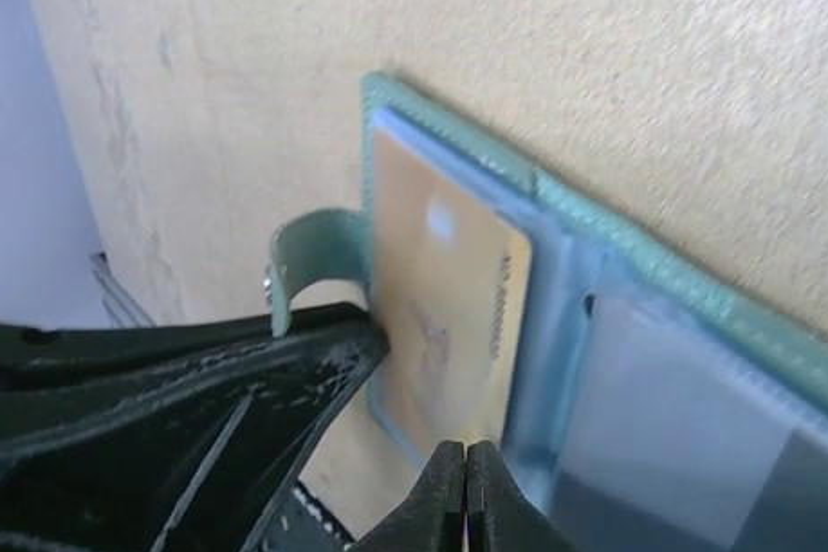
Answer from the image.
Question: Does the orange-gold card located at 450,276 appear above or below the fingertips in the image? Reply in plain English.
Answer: The orange-gold card located at 450,276 appears above the fingertips in the image.

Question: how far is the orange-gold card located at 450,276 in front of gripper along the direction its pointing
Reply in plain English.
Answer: 3 centimetres forward.

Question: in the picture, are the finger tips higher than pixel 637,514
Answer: Yes.

